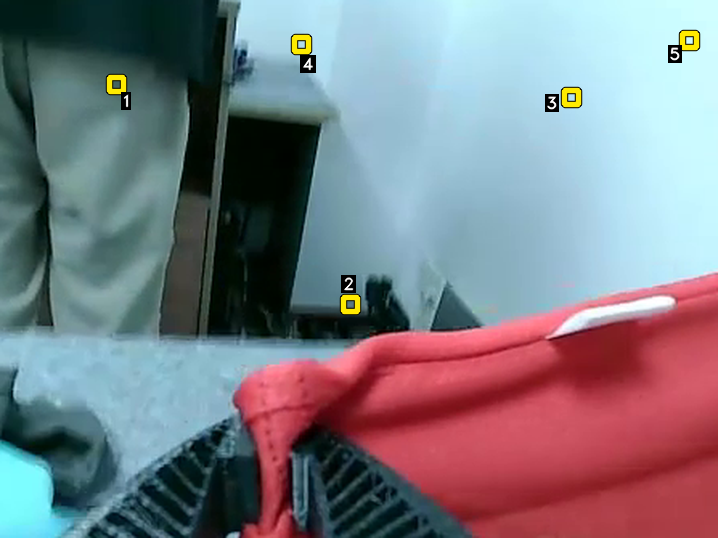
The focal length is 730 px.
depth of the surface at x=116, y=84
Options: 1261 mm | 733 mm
733 mm
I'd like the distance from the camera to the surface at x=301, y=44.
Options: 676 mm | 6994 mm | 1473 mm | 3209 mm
1473 mm
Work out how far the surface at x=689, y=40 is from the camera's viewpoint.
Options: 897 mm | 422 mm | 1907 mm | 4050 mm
897 mm
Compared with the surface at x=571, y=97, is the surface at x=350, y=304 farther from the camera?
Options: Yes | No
Yes
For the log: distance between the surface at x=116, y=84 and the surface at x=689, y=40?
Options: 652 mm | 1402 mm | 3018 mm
652 mm
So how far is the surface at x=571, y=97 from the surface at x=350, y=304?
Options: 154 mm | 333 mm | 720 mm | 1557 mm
720 mm
